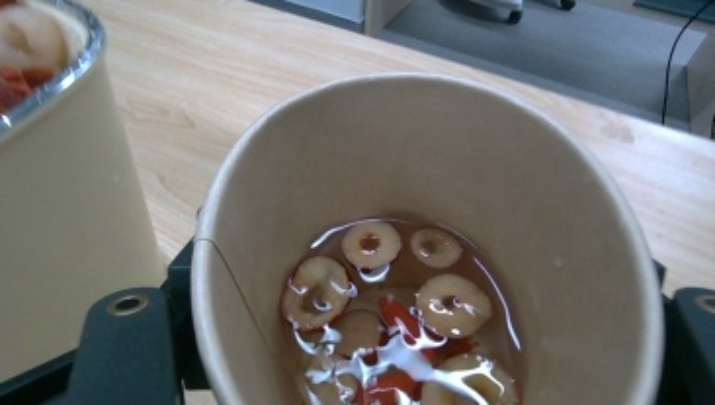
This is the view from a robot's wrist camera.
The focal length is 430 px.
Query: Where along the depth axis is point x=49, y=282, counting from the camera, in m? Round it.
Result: 0.13
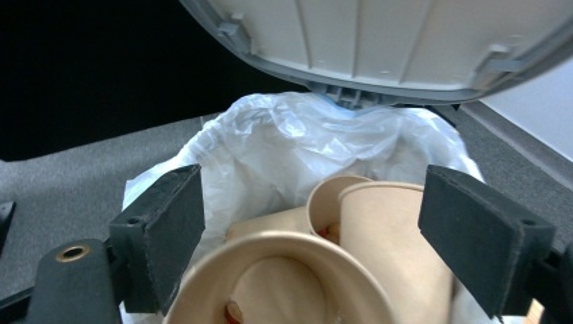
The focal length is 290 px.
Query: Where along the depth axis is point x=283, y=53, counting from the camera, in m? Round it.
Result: 0.21
